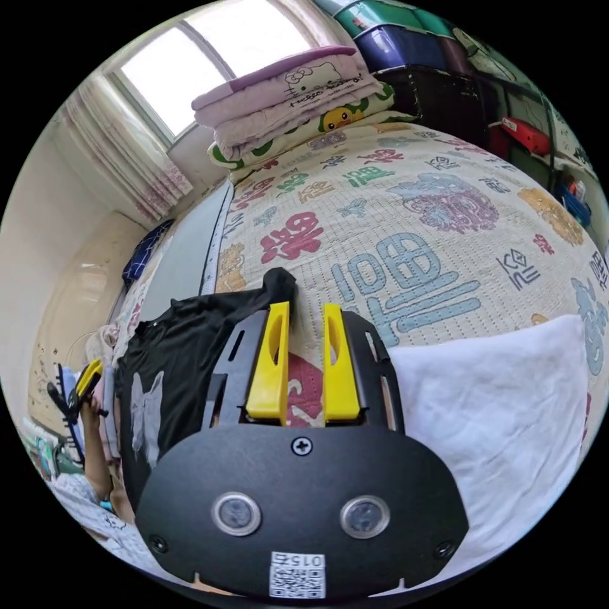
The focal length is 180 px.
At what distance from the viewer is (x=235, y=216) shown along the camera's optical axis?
572 mm

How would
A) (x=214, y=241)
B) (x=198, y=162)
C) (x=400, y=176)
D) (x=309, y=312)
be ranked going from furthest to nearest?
1. (x=198, y=162)
2. (x=214, y=241)
3. (x=400, y=176)
4. (x=309, y=312)

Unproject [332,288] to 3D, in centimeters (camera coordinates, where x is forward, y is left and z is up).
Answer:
(26.4, -3.9, 3.0)

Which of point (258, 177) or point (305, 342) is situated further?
point (258, 177)

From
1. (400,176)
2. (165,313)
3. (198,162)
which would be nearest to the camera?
(400,176)

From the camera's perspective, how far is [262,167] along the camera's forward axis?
0.767 m

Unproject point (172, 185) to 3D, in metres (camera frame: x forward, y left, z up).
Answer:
(1.109, 1.194, 1.100)

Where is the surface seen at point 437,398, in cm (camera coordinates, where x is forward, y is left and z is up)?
(9.9, -9.4, -6.5)

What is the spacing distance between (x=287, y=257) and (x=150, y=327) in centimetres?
51.5

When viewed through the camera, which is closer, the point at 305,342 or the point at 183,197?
the point at 305,342

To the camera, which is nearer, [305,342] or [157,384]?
[305,342]

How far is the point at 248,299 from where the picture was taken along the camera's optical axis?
1.000 ft

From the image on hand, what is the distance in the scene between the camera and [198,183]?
127.1 cm

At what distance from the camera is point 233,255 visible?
432 mm

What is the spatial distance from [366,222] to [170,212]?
201.4 cm

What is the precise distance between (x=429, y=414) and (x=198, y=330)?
1.241 ft

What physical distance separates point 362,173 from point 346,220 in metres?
0.206

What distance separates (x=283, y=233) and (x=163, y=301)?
0.484 metres

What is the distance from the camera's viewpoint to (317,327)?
247 millimetres

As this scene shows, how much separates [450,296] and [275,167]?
915 mm

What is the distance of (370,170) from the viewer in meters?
0.372

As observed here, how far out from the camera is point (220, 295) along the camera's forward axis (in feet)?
1.114

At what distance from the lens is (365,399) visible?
0.062 metres
